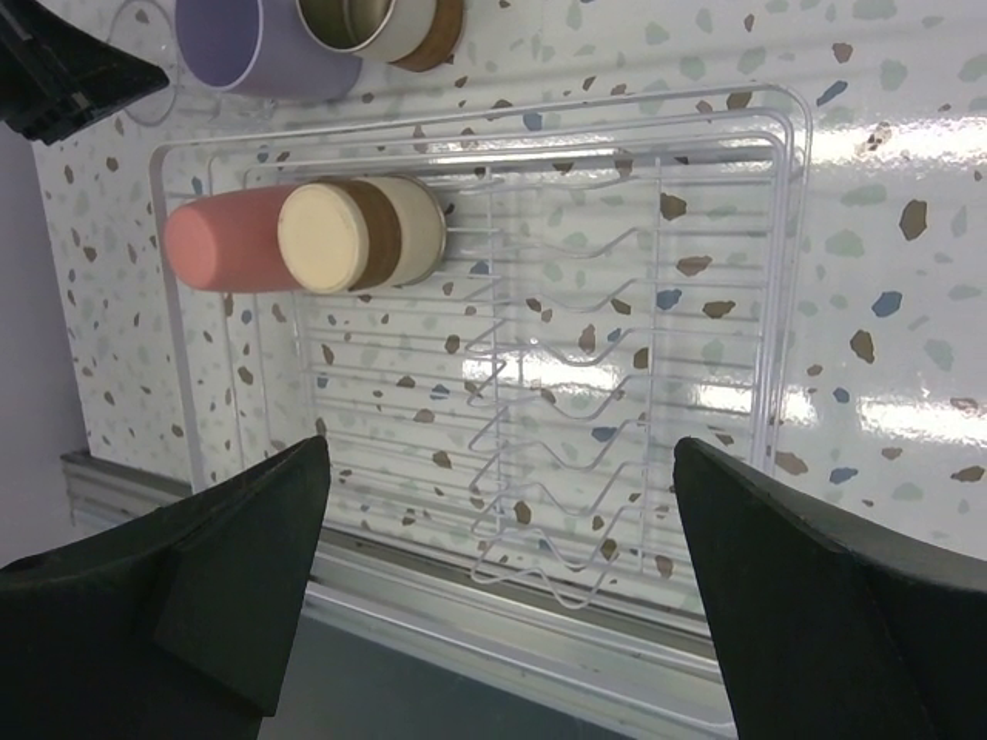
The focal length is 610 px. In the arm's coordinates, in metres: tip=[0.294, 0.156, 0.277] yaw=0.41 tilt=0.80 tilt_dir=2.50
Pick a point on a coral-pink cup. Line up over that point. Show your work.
Coral-pink cup: at (224, 241)
Going straight down, the gripper lands at: (695, 333)
Offset right in the image: about -0.261 m
Offset up in the image: about 0.056 m
Image right, in the arm's axes = (cos(yaw), sin(yaw)) = (cos(0.41), sin(0.41)) = (0.917, 0.399)
Image up, in the arm's axes = (-sin(yaw), cos(yaw)) = (-0.399, 0.917)
Move = offset right * image right + offset up * image up = -0.261 * (0.917, 0.399) + 0.056 * (-0.399, 0.917) = (-0.262, -0.053) m
Target = tip + move = (0.294, 0.156) + (-0.262, -0.053) = (0.032, 0.103) m
Length of the move = sqrt((-0.262)^2 + (-0.053)^2) = 0.267 m
Lined up before moving (within 0.02 m)? 0.267 >= 0.02, so no
